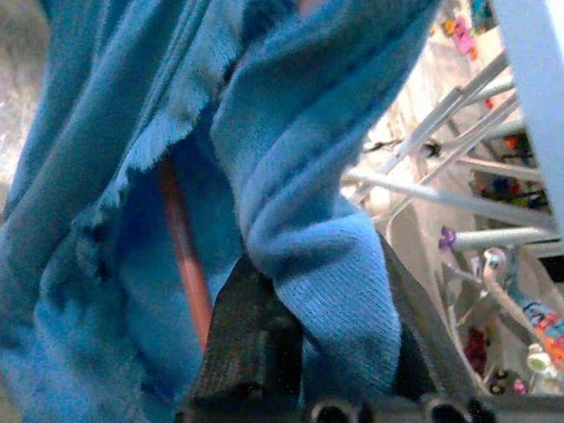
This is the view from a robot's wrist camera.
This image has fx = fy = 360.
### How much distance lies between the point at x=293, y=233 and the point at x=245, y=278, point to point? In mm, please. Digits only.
17

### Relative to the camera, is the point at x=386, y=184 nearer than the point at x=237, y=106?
no

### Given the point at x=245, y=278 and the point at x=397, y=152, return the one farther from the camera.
point at x=397, y=152

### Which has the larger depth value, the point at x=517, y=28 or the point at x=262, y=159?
point at x=517, y=28

